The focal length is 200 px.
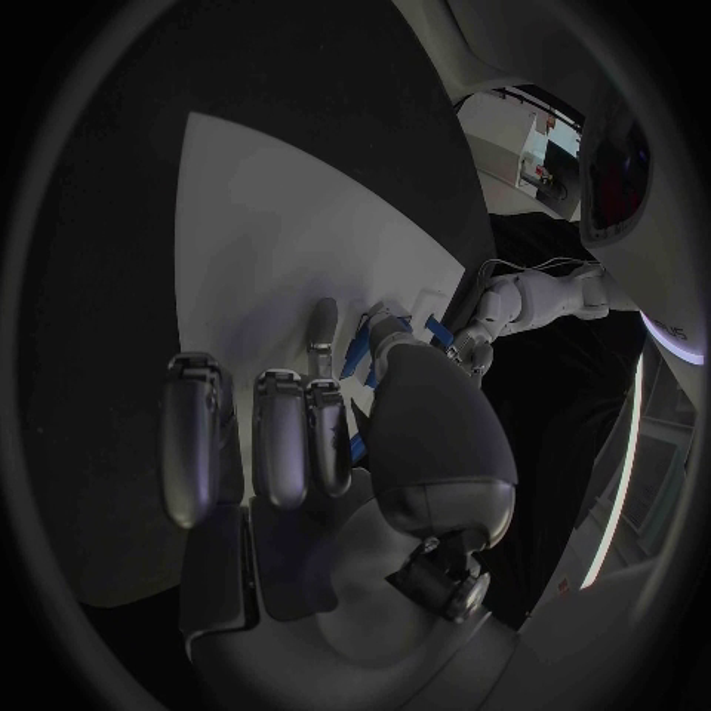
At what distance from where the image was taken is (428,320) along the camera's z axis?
0.277 metres

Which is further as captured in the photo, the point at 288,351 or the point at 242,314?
the point at 288,351

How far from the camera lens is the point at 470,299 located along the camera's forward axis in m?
0.494

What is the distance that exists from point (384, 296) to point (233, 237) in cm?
13.6

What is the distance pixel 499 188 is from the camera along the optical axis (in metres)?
1.058

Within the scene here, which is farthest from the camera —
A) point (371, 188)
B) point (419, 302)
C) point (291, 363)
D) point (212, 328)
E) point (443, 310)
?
point (443, 310)

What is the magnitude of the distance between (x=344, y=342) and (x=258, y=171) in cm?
12.2

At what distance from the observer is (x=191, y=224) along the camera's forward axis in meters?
0.058

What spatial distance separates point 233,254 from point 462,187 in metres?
0.250

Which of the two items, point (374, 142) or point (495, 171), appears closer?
point (374, 142)

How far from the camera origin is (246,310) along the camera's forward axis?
9.5 centimetres

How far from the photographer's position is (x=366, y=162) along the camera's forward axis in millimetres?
99

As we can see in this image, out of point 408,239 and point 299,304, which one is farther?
point 408,239

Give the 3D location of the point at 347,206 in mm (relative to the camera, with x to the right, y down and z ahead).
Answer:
(-2, -71, 107)

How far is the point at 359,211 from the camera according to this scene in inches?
4.49

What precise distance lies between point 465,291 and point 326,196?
42.3cm

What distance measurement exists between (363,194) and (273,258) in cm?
6.5

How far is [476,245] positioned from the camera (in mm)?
316

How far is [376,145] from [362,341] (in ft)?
0.378

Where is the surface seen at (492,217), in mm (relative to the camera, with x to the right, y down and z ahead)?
(943, -731, 1005)

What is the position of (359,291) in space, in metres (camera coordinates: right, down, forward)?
(0.007, -0.039, 0.151)

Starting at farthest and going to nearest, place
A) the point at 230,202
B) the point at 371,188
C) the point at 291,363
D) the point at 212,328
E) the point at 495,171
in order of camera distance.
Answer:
the point at 495,171 > the point at 291,363 > the point at 371,188 > the point at 212,328 > the point at 230,202

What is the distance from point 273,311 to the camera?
0.108m
